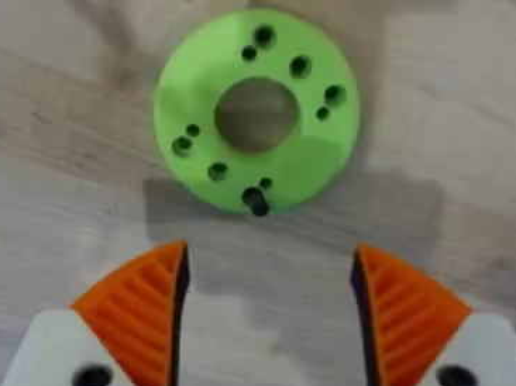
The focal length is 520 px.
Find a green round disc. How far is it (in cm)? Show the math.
Pixel: (257, 42)
Opposite edges: (184, 184), (328, 39)
Size in the image = √((328 − 184)² + (184 − 39)²) = 204 px
Physical size ≈ 8.8 cm
Depth = focal length × physical size / size in the image = 520 × 8.8 / 204 = 22.4 cm
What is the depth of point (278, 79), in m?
0.216
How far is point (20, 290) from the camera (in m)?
0.276
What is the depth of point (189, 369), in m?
0.304
